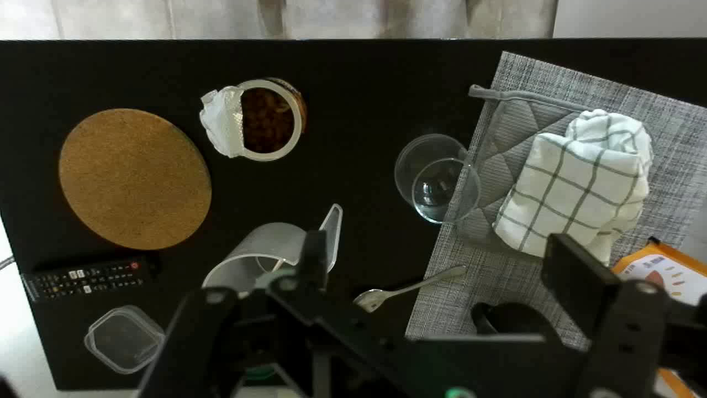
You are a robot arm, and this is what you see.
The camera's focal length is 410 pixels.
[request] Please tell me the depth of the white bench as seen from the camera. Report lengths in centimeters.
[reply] I can't answer that: there isn't a white bench in the photo.
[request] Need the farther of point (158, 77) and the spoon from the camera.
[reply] Looks like the spoon.
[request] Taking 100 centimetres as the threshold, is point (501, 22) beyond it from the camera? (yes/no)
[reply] no
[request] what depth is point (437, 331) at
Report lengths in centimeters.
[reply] 60.0 centimetres, roughly.
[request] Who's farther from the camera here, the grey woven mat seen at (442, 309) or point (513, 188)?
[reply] the grey woven mat seen at (442, 309)
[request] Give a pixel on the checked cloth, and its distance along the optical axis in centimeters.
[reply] (574, 183), 45.7 centimetres
